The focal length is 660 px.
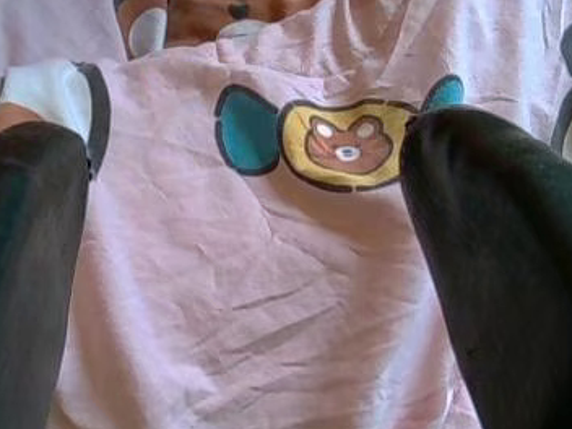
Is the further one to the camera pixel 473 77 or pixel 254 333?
pixel 473 77

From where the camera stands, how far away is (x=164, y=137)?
1.094 ft

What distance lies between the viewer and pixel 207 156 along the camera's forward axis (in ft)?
1.09

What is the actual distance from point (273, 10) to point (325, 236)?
19.2cm

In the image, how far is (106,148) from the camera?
1.041 feet

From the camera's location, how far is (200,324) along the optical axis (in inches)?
11.61

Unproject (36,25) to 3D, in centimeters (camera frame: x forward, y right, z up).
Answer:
(37.2, -14.7, 11.0)

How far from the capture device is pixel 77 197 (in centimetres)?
9.1

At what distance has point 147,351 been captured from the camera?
11.01 inches

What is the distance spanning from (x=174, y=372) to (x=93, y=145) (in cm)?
11.8

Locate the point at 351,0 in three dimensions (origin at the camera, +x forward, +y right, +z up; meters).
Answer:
(0.400, 0.039, 0.129)

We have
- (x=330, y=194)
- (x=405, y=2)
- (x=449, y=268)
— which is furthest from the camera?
(x=405, y=2)

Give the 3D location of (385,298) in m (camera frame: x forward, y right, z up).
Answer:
(0.307, 0.046, -0.040)

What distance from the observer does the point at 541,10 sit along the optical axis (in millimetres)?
385

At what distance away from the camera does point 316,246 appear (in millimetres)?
316

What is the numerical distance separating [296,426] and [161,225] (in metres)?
0.11

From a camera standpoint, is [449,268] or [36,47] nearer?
[449,268]

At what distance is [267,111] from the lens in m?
0.35

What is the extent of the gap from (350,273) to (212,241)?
6.8cm

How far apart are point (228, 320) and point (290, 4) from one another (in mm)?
236

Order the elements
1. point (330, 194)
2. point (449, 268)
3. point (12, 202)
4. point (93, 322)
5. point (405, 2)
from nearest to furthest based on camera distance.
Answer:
point (12, 202) → point (449, 268) → point (93, 322) → point (330, 194) → point (405, 2)

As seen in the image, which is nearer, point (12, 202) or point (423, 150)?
point (12, 202)

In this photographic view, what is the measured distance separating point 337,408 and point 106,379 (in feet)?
0.34
